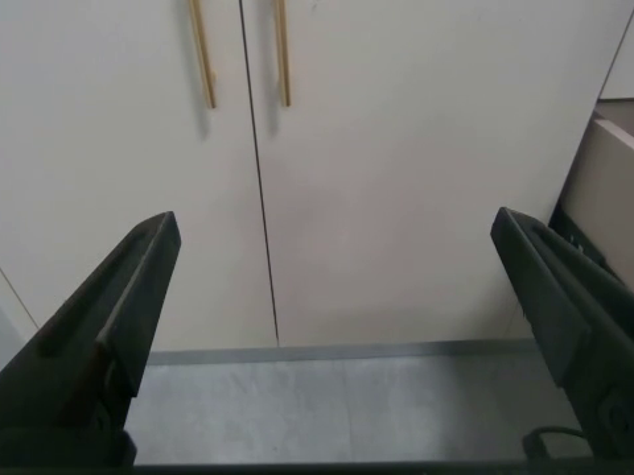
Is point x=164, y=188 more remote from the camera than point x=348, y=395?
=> no
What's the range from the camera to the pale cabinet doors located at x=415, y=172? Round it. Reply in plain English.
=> That's 55 cm.
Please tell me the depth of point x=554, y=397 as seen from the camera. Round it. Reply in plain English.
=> 78 cm or so.
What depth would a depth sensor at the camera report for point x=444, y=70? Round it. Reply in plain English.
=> Looks like 47 cm.
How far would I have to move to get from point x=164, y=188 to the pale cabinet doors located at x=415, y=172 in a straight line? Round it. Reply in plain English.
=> Best guess: 32 cm.
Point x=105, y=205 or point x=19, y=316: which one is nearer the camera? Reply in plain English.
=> That would be point x=105, y=205.
